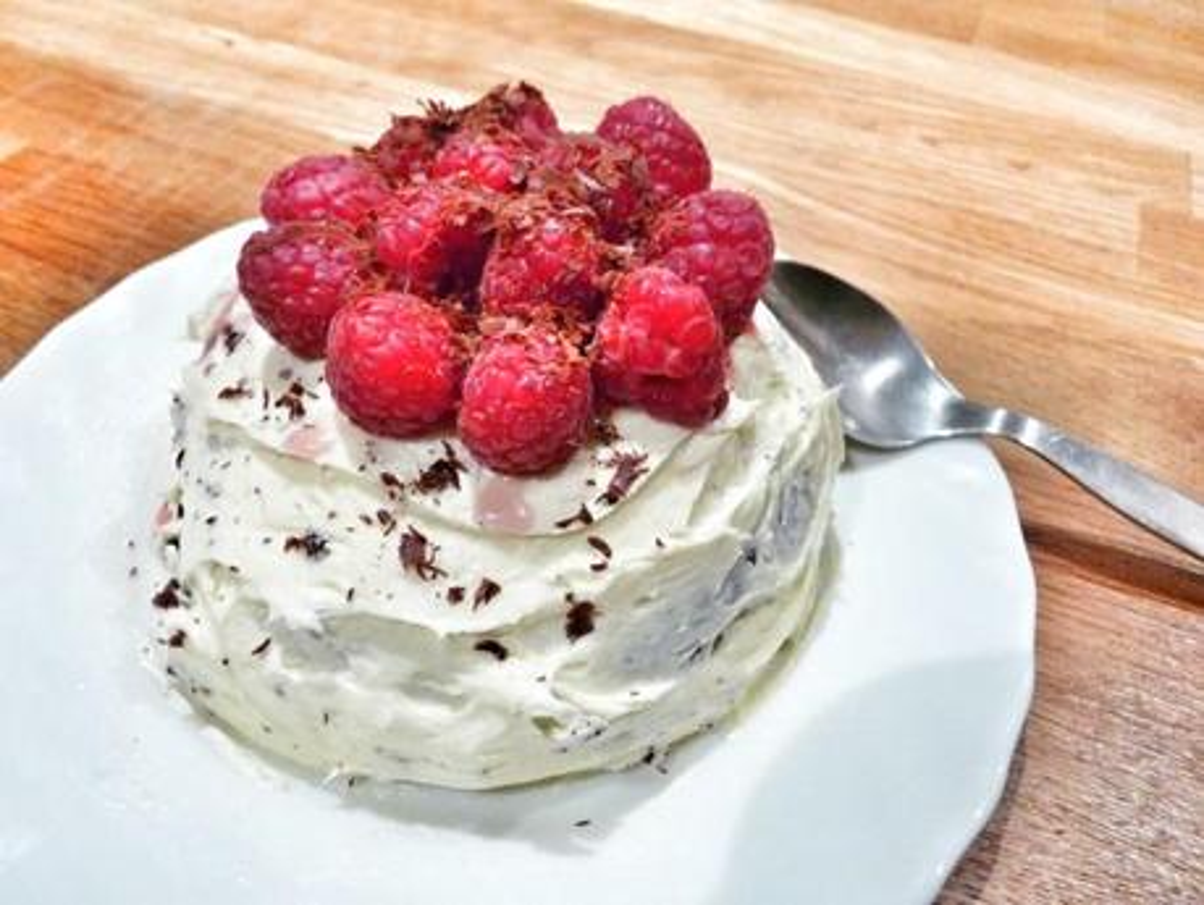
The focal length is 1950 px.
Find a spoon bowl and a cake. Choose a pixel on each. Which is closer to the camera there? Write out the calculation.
Spoon bowl: pixel (866, 360), depth ≈ 35.5 cm
Cake: pixel (494, 457), depth ≈ 27.4 cm
Comparison: 27.4 < 35.5
Answer: cake
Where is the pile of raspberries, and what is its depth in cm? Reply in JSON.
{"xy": [512, 274], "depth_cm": 28.3}
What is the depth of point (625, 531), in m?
0.283
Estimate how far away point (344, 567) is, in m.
0.281
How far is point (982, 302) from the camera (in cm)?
40.0
